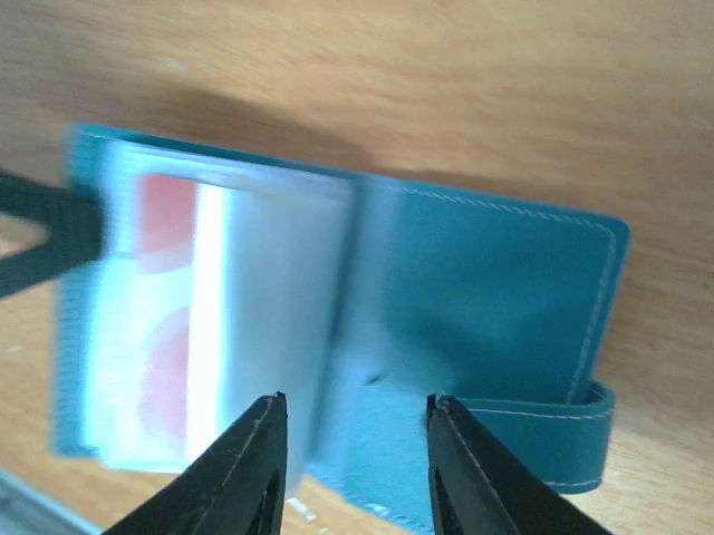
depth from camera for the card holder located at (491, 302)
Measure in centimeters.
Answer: 11.2 cm.
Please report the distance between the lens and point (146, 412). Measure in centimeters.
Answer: 12.3 cm.
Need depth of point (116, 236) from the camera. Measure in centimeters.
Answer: 12.0 cm.
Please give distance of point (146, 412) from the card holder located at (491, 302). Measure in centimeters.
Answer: 9.9 cm.
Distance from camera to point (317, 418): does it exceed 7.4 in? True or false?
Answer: False.
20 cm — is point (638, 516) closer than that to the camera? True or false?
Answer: True.
